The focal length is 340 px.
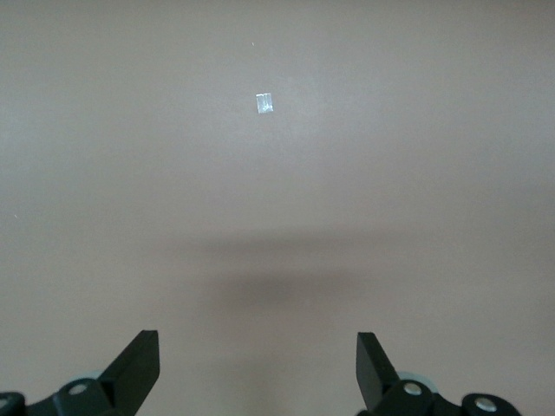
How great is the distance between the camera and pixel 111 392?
0.11 meters

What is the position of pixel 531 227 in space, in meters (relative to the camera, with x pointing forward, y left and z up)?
(0.562, -0.423, -0.027)

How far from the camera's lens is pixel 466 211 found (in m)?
0.56

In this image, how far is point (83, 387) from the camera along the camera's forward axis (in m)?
0.10

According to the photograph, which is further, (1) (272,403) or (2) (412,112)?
(1) (272,403)

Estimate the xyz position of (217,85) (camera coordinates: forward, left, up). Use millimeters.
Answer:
(538, 101, 203)

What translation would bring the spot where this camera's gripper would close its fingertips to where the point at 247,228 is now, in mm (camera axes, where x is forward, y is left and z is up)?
(410, 45, 34)

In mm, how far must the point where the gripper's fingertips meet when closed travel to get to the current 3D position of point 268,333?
467

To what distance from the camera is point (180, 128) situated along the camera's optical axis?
550mm

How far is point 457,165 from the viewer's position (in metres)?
0.55

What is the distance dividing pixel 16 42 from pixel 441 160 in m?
0.71

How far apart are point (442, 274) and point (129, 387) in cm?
56.8

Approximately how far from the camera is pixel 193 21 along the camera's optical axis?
523 millimetres

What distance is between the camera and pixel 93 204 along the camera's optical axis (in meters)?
0.57

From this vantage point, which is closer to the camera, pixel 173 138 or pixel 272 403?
pixel 173 138

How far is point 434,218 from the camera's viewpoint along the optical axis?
563 millimetres

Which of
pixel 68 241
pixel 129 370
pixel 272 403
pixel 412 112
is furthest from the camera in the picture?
pixel 272 403

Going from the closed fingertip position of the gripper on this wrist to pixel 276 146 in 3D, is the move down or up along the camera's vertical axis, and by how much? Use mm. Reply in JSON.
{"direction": "up", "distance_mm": 168}

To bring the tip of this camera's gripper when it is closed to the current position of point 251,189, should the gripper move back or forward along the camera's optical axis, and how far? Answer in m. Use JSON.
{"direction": "forward", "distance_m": 0.399}

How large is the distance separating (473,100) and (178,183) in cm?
49.9

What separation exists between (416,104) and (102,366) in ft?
2.37

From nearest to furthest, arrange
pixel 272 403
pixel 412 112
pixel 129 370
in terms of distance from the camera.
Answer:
pixel 129 370
pixel 412 112
pixel 272 403

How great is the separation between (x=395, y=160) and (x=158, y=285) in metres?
0.46

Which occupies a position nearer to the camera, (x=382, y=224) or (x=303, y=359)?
(x=382, y=224)

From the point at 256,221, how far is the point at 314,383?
1.056ft

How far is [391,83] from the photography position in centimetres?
53.0

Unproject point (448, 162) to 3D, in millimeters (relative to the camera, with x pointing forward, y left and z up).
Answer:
(548, -276, 81)
